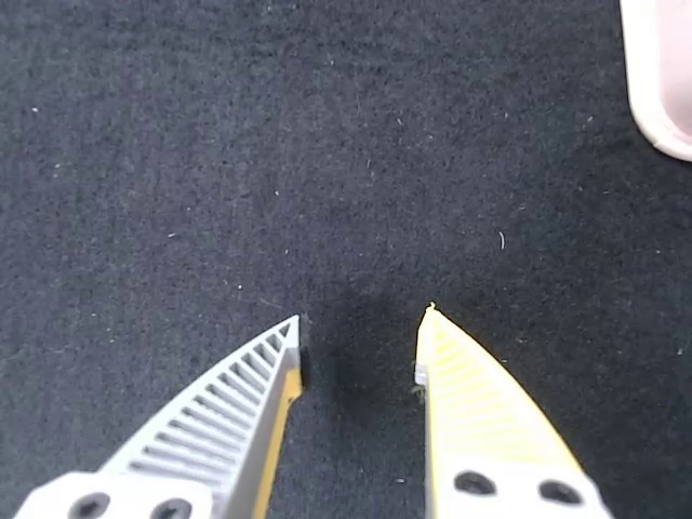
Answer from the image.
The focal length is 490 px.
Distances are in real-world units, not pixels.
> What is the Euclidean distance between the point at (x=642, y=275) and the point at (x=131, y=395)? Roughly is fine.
Straight line: 154mm.
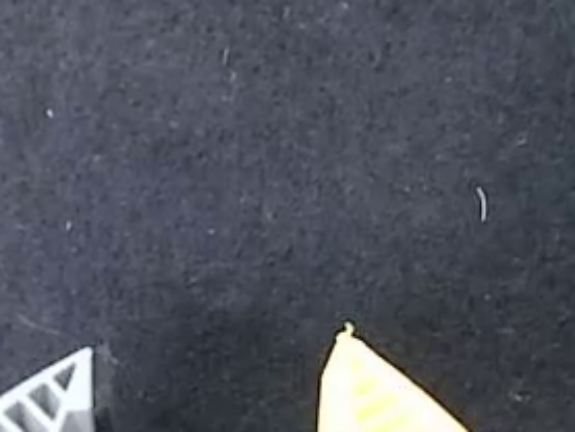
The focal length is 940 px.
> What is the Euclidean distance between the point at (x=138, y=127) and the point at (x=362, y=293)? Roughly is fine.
Straight line: 44mm.
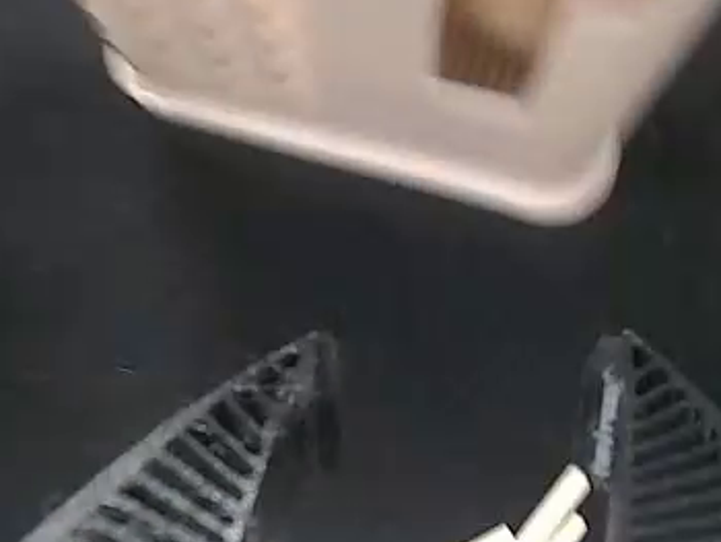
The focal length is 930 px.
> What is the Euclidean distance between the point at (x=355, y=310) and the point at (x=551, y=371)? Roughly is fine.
Straight line: 52mm.
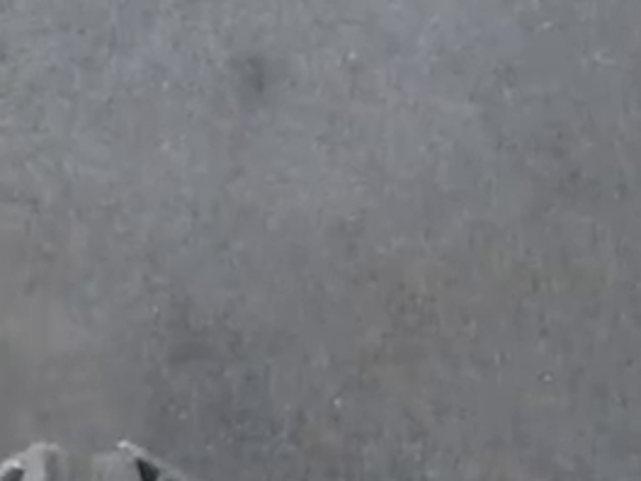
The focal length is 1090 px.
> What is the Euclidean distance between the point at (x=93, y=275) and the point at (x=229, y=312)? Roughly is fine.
Straight line: 21mm.
